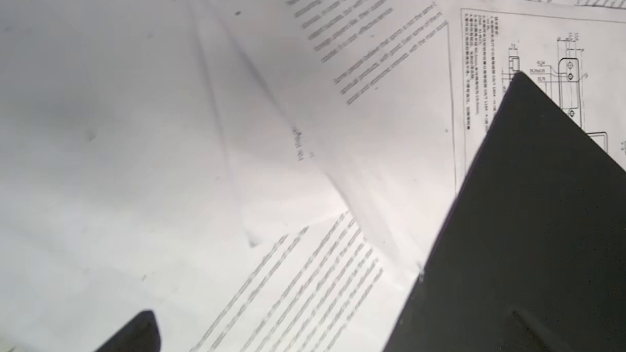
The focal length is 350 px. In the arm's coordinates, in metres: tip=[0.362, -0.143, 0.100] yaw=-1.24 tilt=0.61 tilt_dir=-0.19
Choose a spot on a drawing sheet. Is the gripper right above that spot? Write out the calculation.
Drawing sheet: pixel (585, 46)
Going straight down, the gripper lands at: (269, 248)
Offset right in the picture ≈ 0.230 m
Offset up in the picture ≈ 0.119 m
Picture right, in the arm's axes = (cos(yaw), sin(yaw)) = (cos(-1.24), sin(-1.24)) = (0.325, -0.946)
Picture up, in the arm's axes = (-sin(yaw), cos(yaw)) = (0.946, 0.325)
Move = offset right × picture right + offset up × picture up = 0.230 × (0.325, -0.946) + 0.119 × (0.946, 0.325) = (0.187, -0.179) m
Goal = tip + move = (0.362, -0.143) + (0.187, -0.179) = (0.549, -0.322) m
Length of the move = √(0.187² + (-0.179)²) = 0.259 m
Lined up (within 0.02 m)? 0.259 ≥ 0.02, so no
